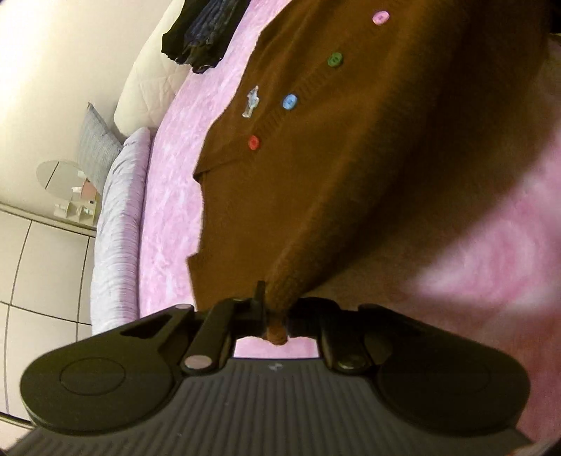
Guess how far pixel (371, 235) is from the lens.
14.9 cm
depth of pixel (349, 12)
18.6 cm
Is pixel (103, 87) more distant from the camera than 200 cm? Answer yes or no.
no
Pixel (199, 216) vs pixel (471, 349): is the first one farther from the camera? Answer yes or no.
yes
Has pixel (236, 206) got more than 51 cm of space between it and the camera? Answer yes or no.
no
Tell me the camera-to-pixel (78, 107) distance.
107.8 cm
